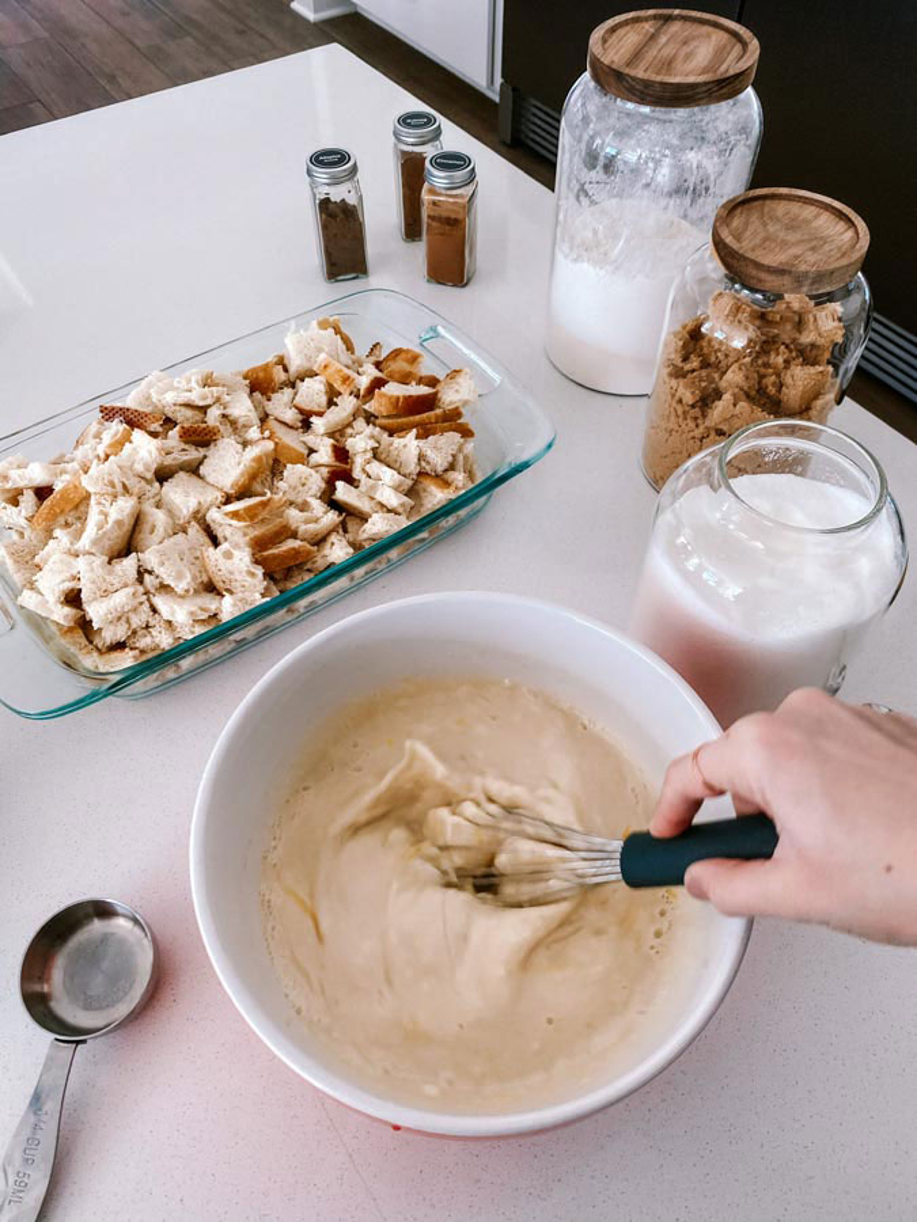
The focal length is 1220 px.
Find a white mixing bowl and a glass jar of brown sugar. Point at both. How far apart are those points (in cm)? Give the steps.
White mixing bowl: pixel (382, 663), depth ≈ 62.2 cm
Glass jar of brown sugar: pixel (760, 323), depth ≈ 68.3 cm
Gap in the image plane ≈ 27.9 cm
Depth gap = 68.3 - 62.2 = 6.1 cm
Distance = √(gap in the image plane² + depth gap²) = √(27.9² + 6.1²) = 28.6 cm
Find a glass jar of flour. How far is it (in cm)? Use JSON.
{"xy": [644, 183], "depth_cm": 78.7}
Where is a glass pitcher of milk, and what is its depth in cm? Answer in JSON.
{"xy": [769, 564], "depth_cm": 60.1}
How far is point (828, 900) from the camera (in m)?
0.462
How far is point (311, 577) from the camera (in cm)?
70.0
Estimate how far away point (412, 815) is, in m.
0.616
